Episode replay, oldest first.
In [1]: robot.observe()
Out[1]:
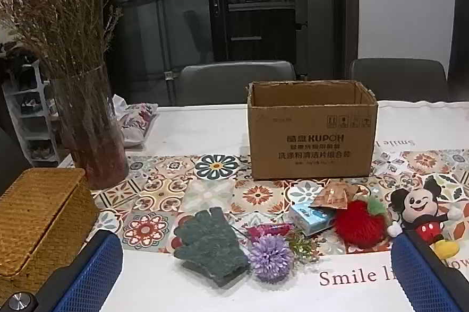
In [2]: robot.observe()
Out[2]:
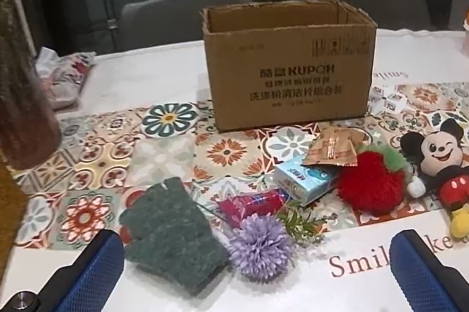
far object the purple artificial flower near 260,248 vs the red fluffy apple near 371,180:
the red fluffy apple
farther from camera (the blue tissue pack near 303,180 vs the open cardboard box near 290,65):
the open cardboard box
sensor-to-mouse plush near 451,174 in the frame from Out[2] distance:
34 centimetres
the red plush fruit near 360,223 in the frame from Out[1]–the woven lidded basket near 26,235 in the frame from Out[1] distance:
48 centimetres
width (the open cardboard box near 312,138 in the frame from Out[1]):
23 centimetres
